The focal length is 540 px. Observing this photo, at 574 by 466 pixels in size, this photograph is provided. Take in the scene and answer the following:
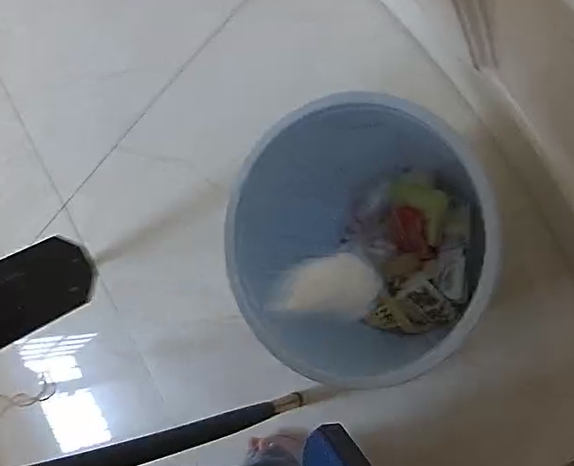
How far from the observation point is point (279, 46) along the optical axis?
799 millimetres

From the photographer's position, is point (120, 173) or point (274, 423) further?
point (120, 173)

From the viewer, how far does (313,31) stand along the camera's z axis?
77.8 cm

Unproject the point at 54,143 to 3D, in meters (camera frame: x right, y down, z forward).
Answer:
(-0.452, -0.186, 1.001)

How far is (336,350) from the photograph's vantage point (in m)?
0.57

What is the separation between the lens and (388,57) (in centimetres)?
73.1

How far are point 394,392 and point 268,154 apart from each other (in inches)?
14.52

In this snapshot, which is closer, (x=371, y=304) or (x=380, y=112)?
(x=380, y=112)

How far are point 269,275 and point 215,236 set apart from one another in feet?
0.93

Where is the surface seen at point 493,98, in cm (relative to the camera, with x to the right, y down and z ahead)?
(17.8, -11.2, 42.6)

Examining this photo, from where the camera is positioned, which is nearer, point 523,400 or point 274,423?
point 523,400

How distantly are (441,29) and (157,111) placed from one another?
1.964 feet

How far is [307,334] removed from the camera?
0.56m

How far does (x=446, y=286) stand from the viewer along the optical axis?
23.70 inches

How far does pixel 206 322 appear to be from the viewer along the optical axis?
32.87 inches

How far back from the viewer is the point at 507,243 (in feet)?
2.11

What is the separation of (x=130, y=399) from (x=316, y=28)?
0.69 metres
